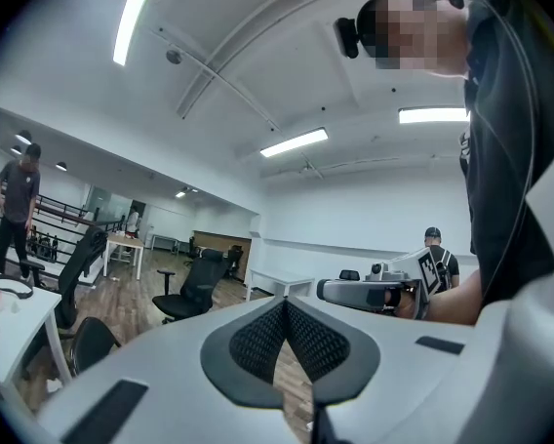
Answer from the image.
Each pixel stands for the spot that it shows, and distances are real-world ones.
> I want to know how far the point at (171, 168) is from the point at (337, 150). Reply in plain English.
3.28 m or so.
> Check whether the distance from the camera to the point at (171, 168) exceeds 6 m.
No
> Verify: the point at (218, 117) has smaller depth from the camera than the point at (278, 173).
Yes
